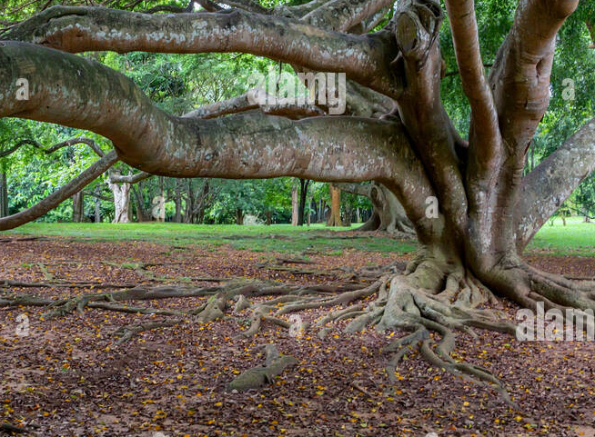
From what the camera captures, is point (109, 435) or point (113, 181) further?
point (113, 181)

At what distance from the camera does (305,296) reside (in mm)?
7369

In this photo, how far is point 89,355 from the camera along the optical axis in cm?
484

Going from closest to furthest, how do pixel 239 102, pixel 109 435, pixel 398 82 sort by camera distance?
pixel 109 435 < pixel 398 82 < pixel 239 102

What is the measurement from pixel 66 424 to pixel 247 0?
8.74 metres

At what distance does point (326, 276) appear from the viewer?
28.5 ft

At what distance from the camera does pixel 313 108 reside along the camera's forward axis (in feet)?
26.4

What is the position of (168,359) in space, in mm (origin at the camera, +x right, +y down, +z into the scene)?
(-913, 980, 4834)

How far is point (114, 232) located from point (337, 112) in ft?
40.6

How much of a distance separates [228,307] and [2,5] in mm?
8154

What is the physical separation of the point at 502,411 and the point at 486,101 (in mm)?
3382

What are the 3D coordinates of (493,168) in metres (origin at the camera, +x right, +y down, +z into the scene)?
(2.13, -0.55, 7.13)

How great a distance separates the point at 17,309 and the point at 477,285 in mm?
4658

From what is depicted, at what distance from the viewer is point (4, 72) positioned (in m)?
3.99

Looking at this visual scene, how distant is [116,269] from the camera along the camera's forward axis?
946 centimetres

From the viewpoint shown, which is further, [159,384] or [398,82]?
[398,82]

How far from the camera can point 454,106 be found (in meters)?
15.4

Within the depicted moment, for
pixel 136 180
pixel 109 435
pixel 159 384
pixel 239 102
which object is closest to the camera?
pixel 109 435

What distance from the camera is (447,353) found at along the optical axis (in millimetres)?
5010

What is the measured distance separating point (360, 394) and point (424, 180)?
3.64 meters

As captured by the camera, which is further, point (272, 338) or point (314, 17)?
point (314, 17)

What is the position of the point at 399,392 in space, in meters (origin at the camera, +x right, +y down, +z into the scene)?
(0.63, 1.05, 4.22)

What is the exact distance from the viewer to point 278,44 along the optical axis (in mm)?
5568
